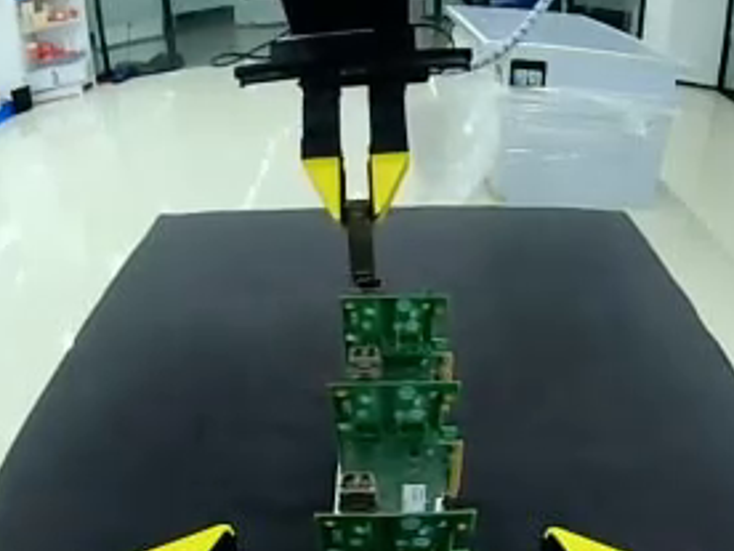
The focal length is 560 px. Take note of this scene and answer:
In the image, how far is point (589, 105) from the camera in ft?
7.32

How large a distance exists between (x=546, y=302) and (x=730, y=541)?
1.071 feet

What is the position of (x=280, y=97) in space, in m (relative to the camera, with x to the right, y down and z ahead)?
(-0.707, -1.447, 4.350)

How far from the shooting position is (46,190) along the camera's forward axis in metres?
3.10

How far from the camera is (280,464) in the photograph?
416 millimetres

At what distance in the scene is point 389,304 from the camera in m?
0.34

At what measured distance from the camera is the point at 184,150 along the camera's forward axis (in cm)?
343.9

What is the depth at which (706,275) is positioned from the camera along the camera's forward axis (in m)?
2.03

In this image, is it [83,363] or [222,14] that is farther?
[222,14]

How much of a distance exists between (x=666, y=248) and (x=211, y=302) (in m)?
2.19

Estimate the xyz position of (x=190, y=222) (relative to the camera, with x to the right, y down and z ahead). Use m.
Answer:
(-0.259, -0.081, 0.793)

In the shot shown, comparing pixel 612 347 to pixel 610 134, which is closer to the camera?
pixel 612 347

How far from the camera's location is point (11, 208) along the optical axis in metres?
2.94

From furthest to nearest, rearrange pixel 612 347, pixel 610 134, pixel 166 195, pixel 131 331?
pixel 166 195
pixel 610 134
pixel 131 331
pixel 612 347

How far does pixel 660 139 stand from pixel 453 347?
230.1 centimetres

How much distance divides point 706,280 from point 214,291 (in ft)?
6.81

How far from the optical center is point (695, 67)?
177.93 inches
